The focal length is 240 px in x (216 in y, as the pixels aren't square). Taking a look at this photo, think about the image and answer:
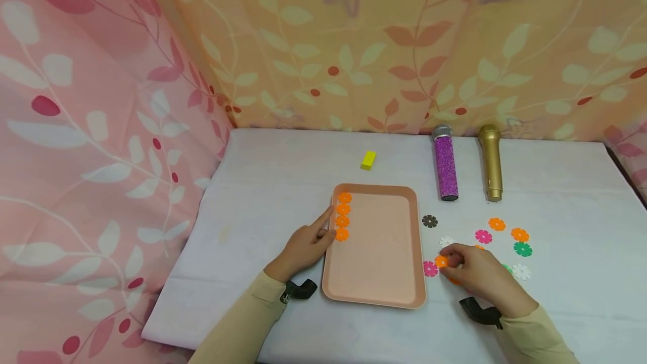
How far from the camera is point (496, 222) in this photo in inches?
20.44

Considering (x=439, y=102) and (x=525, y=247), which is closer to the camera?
(x=525, y=247)

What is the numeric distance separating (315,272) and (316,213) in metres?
0.156

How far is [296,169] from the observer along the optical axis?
645 mm

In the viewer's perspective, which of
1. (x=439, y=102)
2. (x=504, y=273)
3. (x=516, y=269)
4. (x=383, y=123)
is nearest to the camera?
(x=504, y=273)

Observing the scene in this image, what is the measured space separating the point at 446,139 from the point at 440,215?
0.218 meters

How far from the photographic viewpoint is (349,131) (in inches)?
27.74

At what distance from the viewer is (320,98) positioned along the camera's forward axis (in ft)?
1.963

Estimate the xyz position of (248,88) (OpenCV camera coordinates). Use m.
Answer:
(-0.189, -0.257, 0.589)

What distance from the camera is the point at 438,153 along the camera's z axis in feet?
1.942

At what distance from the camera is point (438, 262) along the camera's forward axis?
48.2 cm

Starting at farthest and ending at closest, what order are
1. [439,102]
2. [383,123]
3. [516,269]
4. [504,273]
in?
[383,123] → [439,102] → [516,269] → [504,273]

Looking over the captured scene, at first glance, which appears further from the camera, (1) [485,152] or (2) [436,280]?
(1) [485,152]

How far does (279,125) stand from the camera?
71.4 centimetres

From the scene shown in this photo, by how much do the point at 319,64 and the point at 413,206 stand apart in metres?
0.399

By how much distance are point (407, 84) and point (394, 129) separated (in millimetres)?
159

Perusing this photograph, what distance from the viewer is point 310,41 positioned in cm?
46.8

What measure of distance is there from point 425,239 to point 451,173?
0.182 m

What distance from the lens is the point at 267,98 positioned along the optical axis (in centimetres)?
61.4

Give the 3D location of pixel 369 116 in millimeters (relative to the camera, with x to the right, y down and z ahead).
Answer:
(123, -197, 642)

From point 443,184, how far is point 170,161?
59.8 cm

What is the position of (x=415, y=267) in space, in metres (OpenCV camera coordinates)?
(0.183, 0.190, 0.475)

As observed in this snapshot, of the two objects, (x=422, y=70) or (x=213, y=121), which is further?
(x=213, y=121)
